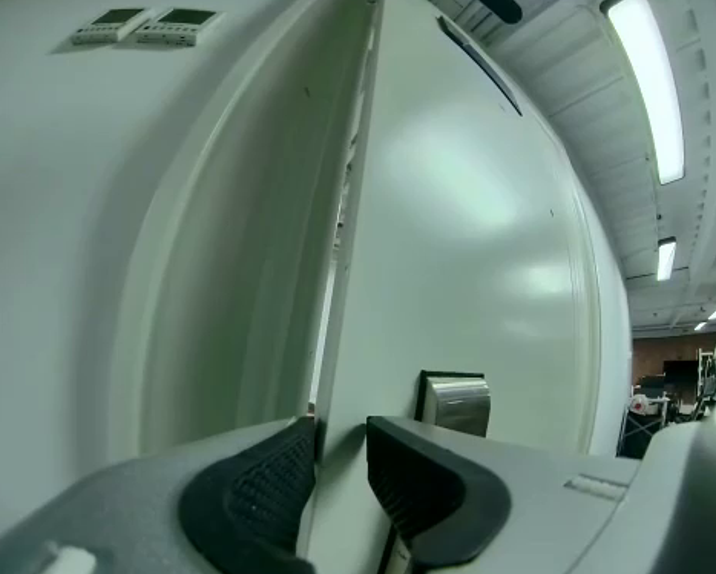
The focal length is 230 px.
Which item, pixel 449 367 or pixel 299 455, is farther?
pixel 449 367

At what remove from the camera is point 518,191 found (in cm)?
18.5

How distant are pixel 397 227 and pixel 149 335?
0.15 meters

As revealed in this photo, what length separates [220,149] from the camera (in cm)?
13.6

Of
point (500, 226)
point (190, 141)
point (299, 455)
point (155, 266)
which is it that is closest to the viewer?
point (299, 455)

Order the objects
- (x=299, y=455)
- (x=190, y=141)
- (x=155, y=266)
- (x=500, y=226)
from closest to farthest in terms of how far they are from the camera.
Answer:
(x=299, y=455), (x=155, y=266), (x=190, y=141), (x=500, y=226)

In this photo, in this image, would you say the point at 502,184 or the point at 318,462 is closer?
the point at 318,462

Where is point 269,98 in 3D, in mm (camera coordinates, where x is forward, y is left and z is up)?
(163, 73, 165)

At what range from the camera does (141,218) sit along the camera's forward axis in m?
0.11

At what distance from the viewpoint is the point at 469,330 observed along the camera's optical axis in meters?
0.14

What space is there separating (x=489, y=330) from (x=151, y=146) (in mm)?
274

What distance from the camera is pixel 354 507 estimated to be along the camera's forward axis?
0.314 feet

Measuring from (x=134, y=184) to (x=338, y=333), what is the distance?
16.7 centimetres

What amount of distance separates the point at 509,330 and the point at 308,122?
0.756 ft

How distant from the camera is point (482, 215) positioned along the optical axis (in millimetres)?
159

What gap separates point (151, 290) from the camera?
4.03 inches

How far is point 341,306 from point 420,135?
0.442 ft

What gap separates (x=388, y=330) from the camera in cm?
11.8

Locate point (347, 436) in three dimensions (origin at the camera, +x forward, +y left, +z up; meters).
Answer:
(0.099, 0.004, -0.073)

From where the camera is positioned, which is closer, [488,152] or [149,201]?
[149,201]

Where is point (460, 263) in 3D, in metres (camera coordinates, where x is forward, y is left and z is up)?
(0.144, -0.066, 0.016)

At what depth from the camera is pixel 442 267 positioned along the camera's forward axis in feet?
0.45

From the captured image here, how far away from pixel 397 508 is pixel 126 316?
0.559ft
